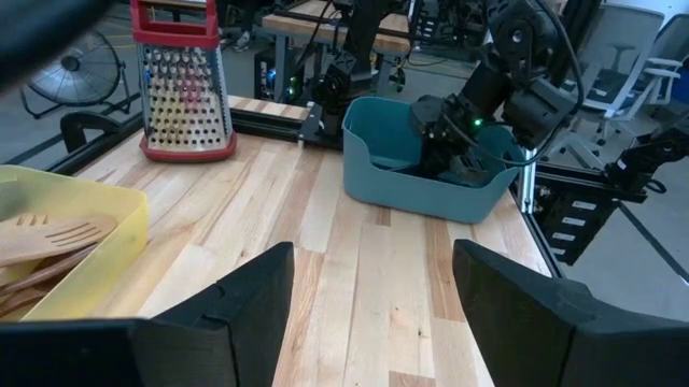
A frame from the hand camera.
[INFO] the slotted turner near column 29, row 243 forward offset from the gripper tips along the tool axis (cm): 22.9
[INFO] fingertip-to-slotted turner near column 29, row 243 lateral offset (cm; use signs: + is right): -34.7
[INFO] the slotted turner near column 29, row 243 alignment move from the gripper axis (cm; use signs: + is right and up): -34.7, -11.6
